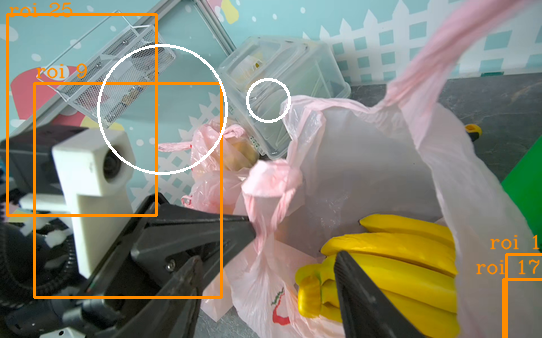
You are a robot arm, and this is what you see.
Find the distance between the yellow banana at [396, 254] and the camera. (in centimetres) About 20.3 centimetres.
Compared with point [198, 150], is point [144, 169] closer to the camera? No.
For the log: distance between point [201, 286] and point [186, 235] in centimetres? About 4.9 centimetres.
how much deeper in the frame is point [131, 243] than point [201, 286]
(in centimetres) About 3.9 centimetres.
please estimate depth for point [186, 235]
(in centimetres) About 13.6 centimetres.
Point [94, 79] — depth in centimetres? About 41.0 centimetres.
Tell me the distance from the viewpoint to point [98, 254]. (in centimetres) About 12.8 centimetres.
